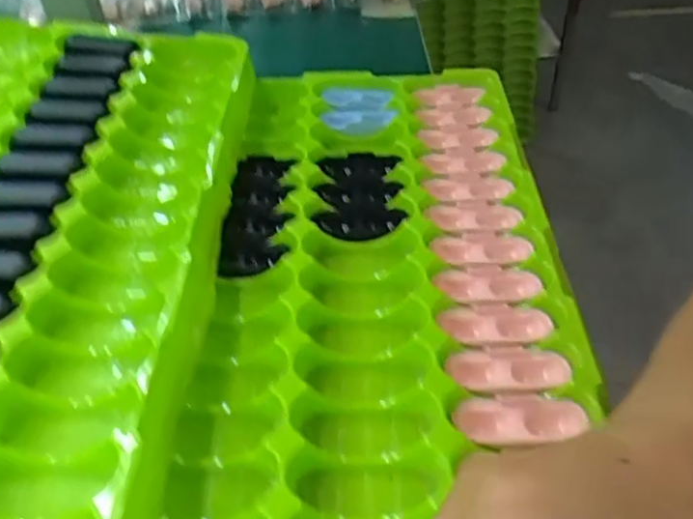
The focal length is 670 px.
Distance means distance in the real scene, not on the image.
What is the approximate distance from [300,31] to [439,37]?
0.92m

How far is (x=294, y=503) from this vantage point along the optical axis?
11.75 inches

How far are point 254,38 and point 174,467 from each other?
0.51 meters

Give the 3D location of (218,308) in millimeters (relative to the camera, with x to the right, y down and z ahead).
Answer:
(-76, 29, 402)

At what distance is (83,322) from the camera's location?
372 mm

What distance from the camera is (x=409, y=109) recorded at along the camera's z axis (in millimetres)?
536

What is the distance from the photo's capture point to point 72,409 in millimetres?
328

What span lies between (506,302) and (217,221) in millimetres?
185

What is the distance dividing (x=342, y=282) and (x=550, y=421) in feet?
0.48

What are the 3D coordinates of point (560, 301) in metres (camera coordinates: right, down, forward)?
(0.120, 0.023, 0.377)

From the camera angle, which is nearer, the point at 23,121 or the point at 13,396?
the point at 13,396

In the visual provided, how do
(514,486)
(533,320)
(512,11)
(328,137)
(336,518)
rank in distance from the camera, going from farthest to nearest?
(512,11)
(328,137)
(533,320)
(336,518)
(514,486)

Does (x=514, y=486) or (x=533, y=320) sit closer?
(x=514, y=486)

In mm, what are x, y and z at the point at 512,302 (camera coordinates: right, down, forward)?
(97, 25, 393)

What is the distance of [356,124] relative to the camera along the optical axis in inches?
20.83

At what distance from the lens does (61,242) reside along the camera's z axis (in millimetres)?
385

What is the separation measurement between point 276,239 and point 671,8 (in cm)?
190.3

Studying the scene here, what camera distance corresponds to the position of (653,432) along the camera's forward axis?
21.7 centimetres

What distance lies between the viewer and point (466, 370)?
0.36m

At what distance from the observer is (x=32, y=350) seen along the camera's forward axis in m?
0.34

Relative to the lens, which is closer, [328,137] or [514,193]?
[514,193]

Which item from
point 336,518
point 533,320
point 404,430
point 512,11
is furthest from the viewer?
point 512,11

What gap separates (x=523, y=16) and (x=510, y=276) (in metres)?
1.30
